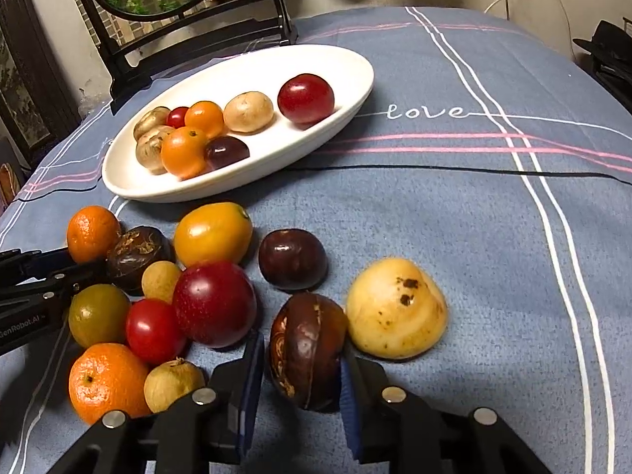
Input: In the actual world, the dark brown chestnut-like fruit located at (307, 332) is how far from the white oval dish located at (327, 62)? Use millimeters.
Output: 275 millimeters
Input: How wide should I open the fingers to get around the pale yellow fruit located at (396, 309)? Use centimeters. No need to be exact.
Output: 4 centimeters
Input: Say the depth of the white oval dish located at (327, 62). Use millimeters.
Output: 260 millimeters
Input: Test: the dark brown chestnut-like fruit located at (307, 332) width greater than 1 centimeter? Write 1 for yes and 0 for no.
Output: 1
